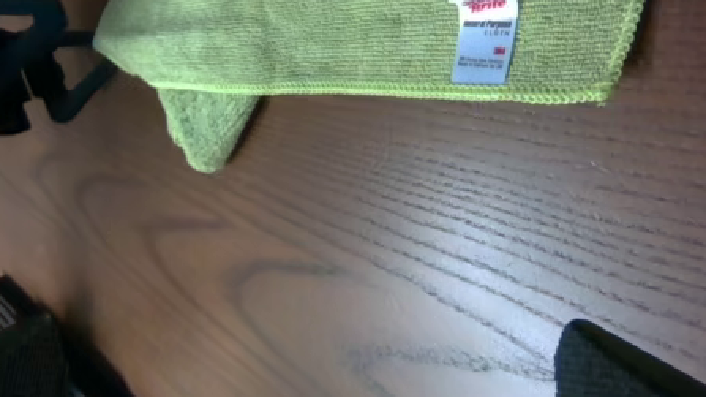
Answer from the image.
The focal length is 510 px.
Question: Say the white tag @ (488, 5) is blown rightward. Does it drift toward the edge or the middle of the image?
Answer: the edge

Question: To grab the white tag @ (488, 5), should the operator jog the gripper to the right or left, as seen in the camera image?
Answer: right

